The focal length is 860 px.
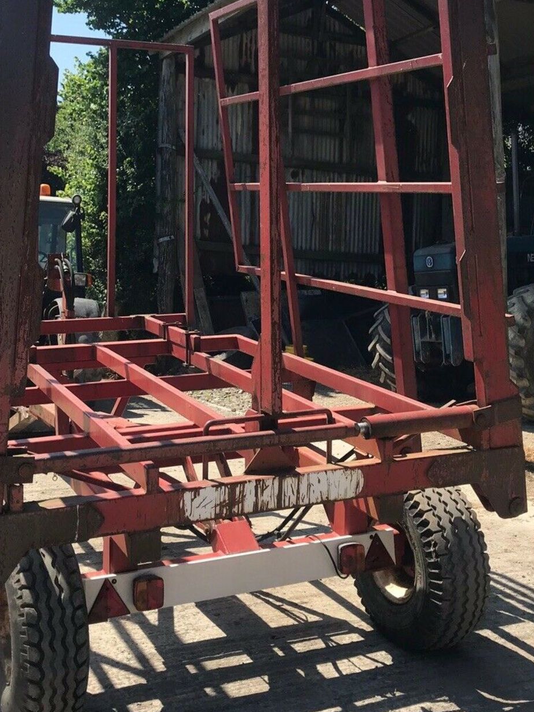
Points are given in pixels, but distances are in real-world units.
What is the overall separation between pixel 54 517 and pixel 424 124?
13439mm

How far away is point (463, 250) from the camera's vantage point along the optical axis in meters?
2.88

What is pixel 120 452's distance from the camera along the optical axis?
2.60m

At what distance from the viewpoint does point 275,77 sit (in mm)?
2638

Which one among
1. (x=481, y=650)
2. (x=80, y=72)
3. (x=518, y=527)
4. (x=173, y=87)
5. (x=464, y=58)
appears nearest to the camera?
(x=464, y=58)

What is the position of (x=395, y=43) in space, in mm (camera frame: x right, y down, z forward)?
(2098, -5068, 13717)

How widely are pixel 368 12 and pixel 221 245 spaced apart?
9.94 meters

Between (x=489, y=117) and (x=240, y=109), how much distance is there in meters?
11.2

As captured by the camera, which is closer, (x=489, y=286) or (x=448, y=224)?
(x=489, y=286)

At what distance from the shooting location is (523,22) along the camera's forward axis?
482 inches

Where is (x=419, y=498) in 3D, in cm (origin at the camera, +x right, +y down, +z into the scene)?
(60, 56, 350)

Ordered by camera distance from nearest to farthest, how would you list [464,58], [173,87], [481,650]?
[464,58], [481,650], [173,87]

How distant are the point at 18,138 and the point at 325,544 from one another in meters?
1.72

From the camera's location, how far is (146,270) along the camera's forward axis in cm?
1327

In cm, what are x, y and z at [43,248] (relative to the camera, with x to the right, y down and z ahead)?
(-232, -112, 879)

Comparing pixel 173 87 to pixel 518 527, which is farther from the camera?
pixel 173 87

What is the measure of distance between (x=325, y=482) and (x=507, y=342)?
2.50 feet

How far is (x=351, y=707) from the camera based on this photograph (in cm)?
320

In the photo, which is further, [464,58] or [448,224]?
[448,224]

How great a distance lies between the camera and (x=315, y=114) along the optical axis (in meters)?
13.7

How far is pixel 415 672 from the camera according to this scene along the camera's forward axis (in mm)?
3469

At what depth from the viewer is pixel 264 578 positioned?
9.78 ft

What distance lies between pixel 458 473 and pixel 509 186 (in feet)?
24.2
